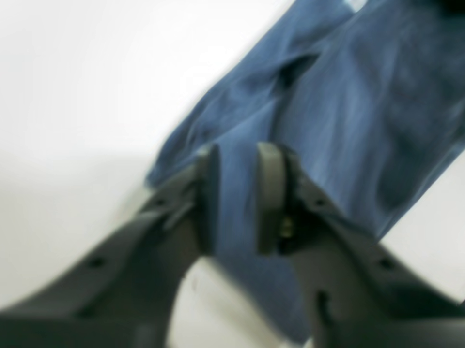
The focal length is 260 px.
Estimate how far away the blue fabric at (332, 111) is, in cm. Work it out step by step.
Real size ≈ 18.8 cm
Edge pixels: (254, 47), (426, 189)
Size in pixels = √((426 − 254)² + (189 − 47)²) = 223 px
Depth = focal length × real size / size in pixels = 260 × 18.8 / 223 = 21.9 cm
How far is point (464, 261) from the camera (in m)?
0.233
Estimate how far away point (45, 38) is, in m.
0.200
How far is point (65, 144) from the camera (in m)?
0.203
